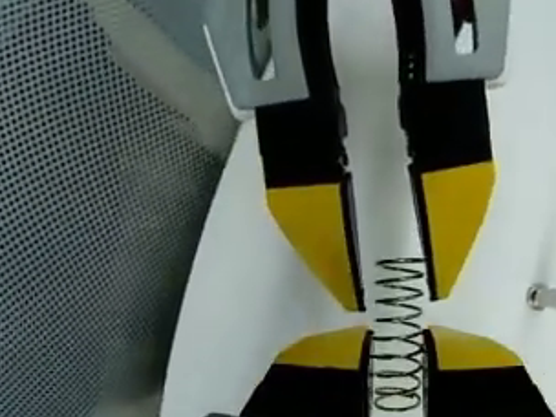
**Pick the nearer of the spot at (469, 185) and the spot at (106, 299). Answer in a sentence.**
For the spot at (469, 185) versus the spot at (106, 299), closer to the camera is the spot at (469, 185).

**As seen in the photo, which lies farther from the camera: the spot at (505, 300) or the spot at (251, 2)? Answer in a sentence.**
Given the spot at (505, 300) and the spot at (251, 2), the farther one from the lens is the spot at (505, 300).

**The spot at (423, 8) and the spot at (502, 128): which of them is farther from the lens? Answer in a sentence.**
Depth comparison of the spot at (423, 8) and the spot at (502, 128): the farther is the spot at (502, 128).

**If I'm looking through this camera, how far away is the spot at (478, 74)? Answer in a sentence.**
Measured from the camera, the spot at (478, 74) is 8.3 cm away.

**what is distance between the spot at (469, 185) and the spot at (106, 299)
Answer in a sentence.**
In the real scene, the spot at (469, 185) and the spot at (106, 299) are separated by 22.7 cm, point to point.

